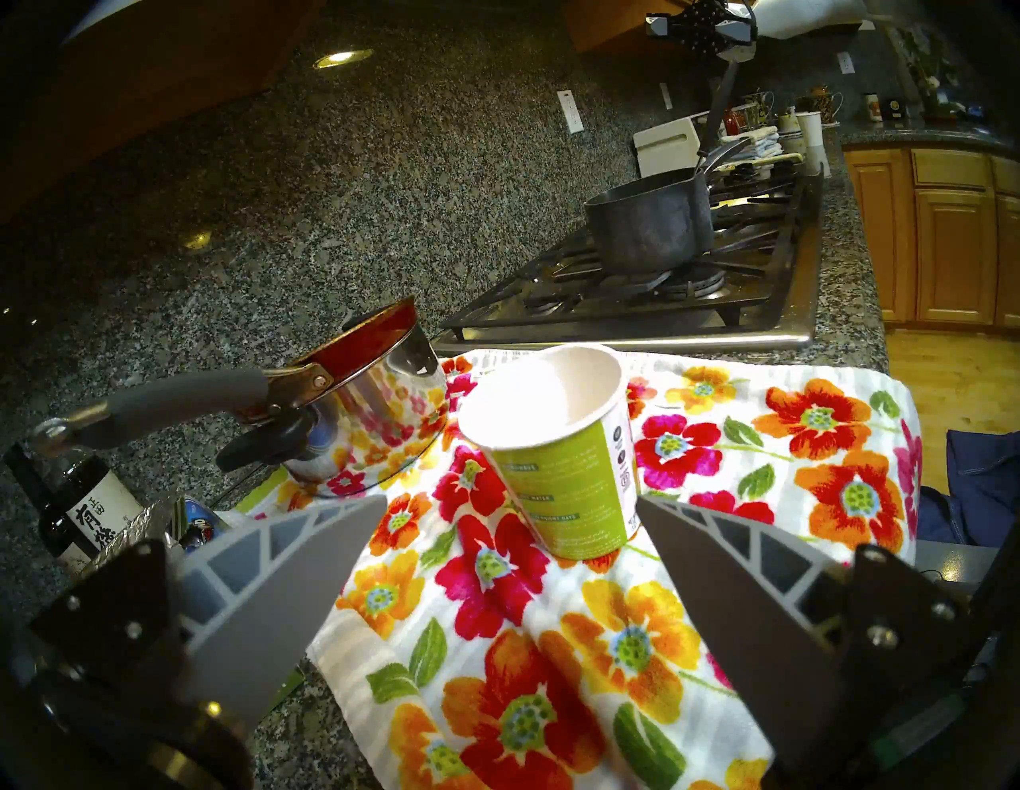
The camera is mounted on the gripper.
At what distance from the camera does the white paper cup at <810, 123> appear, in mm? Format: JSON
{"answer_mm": 983}
